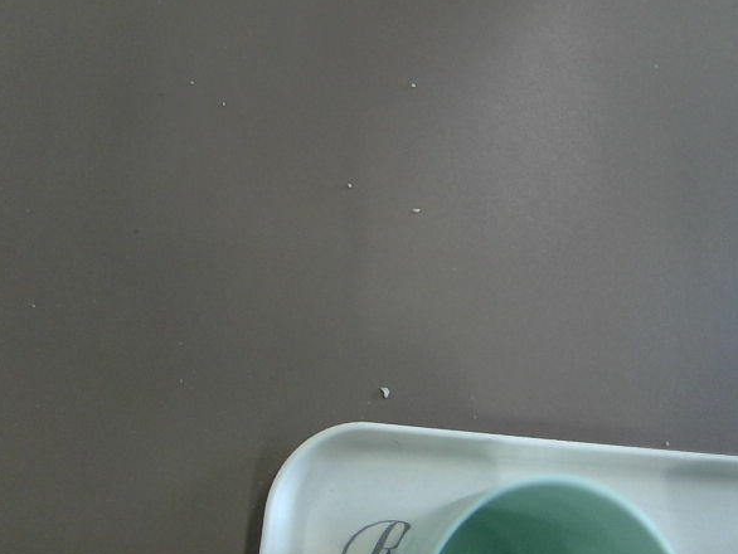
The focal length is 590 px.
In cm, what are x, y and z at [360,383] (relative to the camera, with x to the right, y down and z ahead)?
(-0.3, 4.4, 23.9)

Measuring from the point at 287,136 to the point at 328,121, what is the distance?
0.020 metres

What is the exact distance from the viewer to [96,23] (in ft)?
0.878

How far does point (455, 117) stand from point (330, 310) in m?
0.109

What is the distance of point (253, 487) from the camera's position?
0.740 ft

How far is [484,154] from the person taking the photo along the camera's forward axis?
0.271 metres

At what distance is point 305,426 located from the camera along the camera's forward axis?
9.17 inches

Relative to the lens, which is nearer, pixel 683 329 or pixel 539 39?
pixel 683 329

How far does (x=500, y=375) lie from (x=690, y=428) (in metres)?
0.086

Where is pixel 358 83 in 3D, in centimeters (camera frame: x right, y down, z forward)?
(-0.5, -9.0, 27.3)

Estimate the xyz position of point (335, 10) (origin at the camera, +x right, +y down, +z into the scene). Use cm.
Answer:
(-1.6, -12.8, 28.2)

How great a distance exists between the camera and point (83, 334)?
0.234 meters

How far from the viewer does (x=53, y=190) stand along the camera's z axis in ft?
0.810

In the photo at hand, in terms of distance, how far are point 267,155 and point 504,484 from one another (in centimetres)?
16.9

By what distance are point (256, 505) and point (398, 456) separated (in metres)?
0.058

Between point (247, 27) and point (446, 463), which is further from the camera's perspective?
point (247, 27)

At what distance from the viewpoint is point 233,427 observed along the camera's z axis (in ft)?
0.756

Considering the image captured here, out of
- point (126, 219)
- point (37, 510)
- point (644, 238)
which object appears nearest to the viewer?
point (37, 510)

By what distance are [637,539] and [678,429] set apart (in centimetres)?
7.9

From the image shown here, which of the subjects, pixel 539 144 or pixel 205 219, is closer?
pixel 205 219

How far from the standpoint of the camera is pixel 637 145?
0.280 m

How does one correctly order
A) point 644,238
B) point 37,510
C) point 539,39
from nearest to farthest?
point 37,510, point 644,238, point 539,39

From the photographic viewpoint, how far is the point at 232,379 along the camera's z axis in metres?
0.235
